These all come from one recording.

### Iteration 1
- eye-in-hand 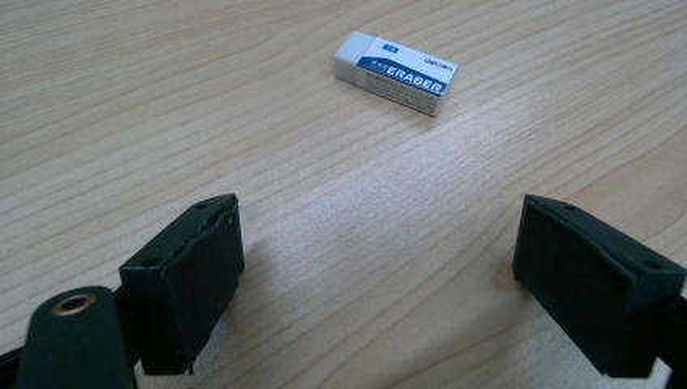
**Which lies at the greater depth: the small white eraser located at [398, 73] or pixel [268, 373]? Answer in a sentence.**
The small white eraser located at [398, 73] sits farther back.


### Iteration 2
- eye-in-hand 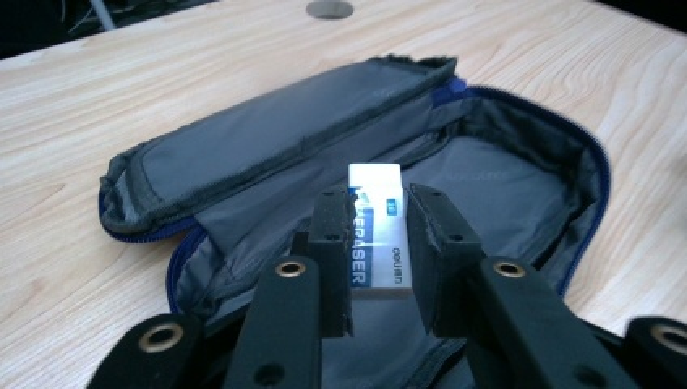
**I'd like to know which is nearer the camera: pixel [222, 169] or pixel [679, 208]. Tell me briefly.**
Looks like pixel [222, 169].

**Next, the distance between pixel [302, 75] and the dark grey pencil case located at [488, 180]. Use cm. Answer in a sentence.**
It's about 17.3 centimetres.

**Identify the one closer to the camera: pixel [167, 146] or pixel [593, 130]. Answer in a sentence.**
Pixel [167, 146] is the nearer one.

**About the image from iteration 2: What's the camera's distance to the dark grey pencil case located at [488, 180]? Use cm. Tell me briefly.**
20.8 centimetres, roughly.

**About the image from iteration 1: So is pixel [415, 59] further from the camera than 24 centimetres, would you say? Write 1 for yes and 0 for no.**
0

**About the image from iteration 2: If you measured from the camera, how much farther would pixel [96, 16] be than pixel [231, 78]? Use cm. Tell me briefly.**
Roughly 109.5 centimetres.

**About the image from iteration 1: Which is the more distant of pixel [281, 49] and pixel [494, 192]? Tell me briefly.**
Pixel [281, 49], by depth.

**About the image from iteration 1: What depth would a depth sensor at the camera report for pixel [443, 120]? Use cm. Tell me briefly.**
Depth: 12.9 centimetres.

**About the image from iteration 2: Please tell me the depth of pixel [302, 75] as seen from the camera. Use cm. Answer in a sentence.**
It's roughly 29.2 centimetres from the lens.

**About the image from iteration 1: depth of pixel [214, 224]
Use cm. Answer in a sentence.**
The camera is 7.6 centimetres from pixel [214, 224].

